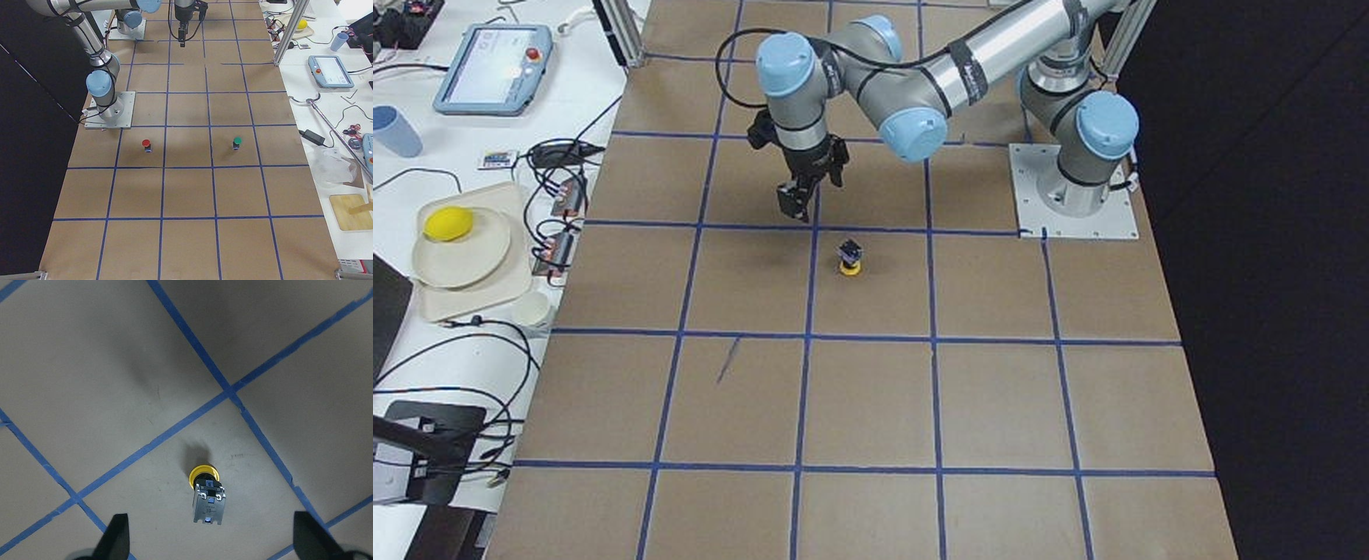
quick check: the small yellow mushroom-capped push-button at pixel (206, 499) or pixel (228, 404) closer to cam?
Looking at the small yellow mushroom-capped push-button at pixel (206, 499) and pixel (228, 404), what sits nearer the lens is the small yellow mushroom-capped push-button at pixel (206, 499).

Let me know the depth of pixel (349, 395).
Measured from the camera, pixel (349, 395) is 13.3 inches away.

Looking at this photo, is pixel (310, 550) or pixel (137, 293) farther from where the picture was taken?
Looking at pixel (310, 550) and pixel (137, 293), the one further back is pixel (137, 293).

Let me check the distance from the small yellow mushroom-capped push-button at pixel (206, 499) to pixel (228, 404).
The 3D distance between the small yellow mushroom-capped push-button at pixel (206, 499) and pixel (228, 404) comes to 4.7 inches.

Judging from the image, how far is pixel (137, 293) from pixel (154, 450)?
The distance from pixel (137, 293) to pixel (154, 450) is 7.3 inches.

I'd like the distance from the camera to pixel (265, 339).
From the lens, pixel (265, 339) is about 12.6 inches away.

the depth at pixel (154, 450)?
As far as I can tell, pixel (154, 450) is 13.6 inches from the camera.

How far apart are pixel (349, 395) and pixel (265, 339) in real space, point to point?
The actual distance between pixel (349, 395) and pixel (265, 339) is close to 5.1 inches.

